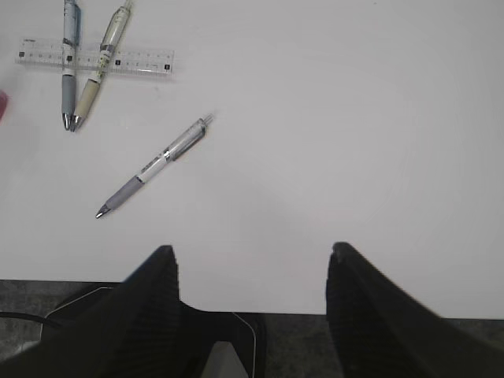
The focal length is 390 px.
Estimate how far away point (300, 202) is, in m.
0.374
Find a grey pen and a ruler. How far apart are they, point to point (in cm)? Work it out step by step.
Grey pen: at (154, 167), depth ≈ 37.6 cm
Ruler: at (142, 59), depth ≈ 39.1 cm
Offset across the image ≈ 11.0 cm
Depth offset = 39.1 − 37.6 = 1.5 cm
Distance = √(offset across the image² + depth offset²) = √(11.0² + 1.5²) = 11.1 cm
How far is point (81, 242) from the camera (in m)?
0.378
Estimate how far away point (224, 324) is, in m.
1.032
